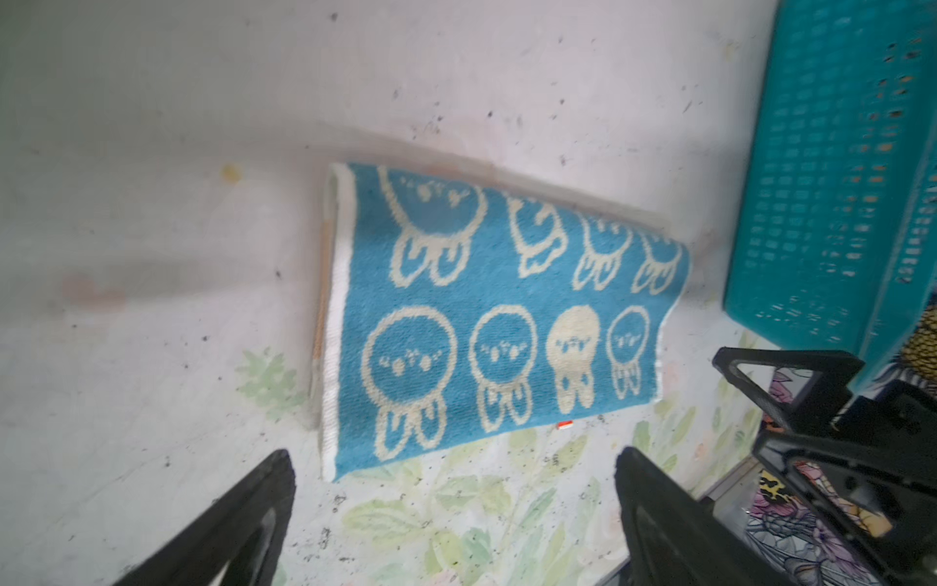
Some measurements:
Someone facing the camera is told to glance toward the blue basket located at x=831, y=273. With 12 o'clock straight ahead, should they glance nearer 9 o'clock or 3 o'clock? 9 o'clock
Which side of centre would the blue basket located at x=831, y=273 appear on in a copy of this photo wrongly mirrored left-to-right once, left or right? left
